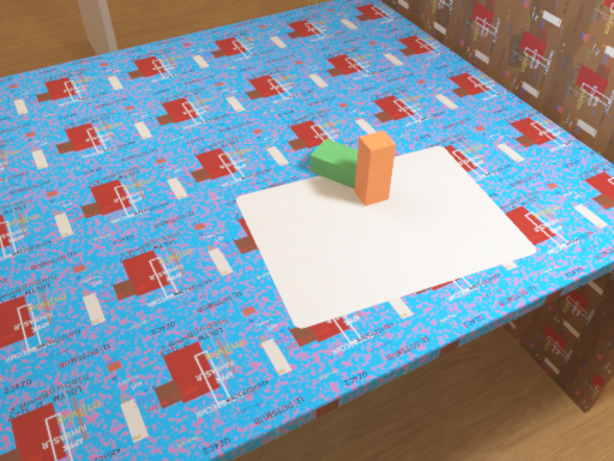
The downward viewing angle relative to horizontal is 45 degrees.
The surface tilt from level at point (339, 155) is 0 degrees.
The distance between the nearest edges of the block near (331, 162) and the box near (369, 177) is 8 mm.
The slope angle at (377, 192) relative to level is 90 degrees.
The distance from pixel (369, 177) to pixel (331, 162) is 104 mm.
